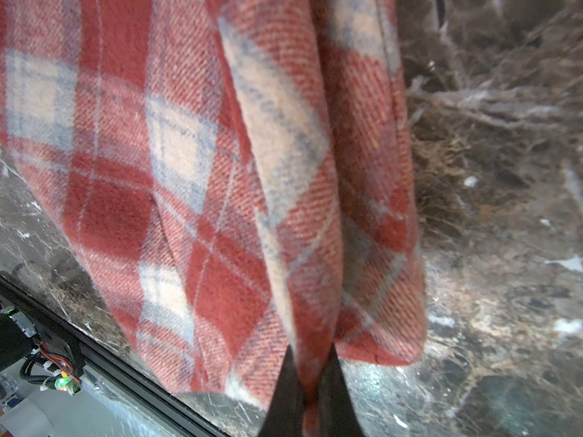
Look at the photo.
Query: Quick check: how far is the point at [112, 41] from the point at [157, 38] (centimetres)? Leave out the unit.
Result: 3.3
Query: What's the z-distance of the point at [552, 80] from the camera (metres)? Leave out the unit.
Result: 0.069
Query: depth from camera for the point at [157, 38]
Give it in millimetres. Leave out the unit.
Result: 108
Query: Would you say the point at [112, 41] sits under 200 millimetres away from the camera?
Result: Yes
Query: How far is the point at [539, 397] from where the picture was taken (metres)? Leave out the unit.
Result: 0.103
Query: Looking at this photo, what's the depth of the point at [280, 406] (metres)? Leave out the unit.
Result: 0.065
